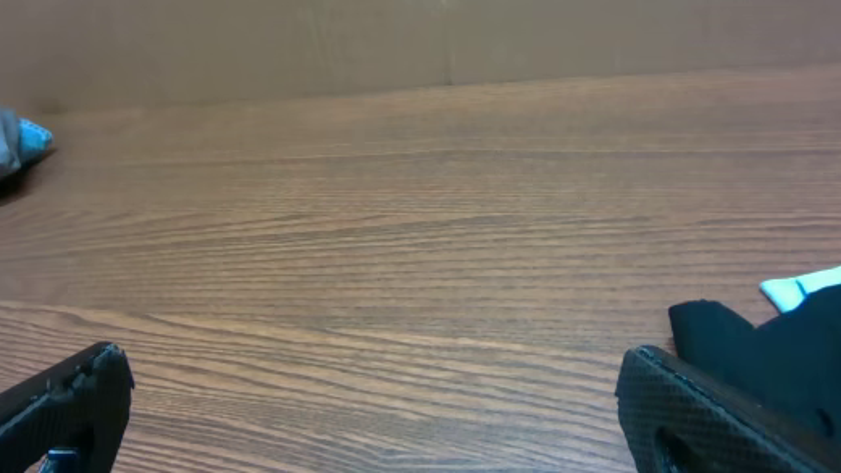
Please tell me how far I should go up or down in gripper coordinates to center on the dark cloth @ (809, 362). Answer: 10.7 centimetres down
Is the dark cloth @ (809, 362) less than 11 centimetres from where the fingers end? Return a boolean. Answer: False
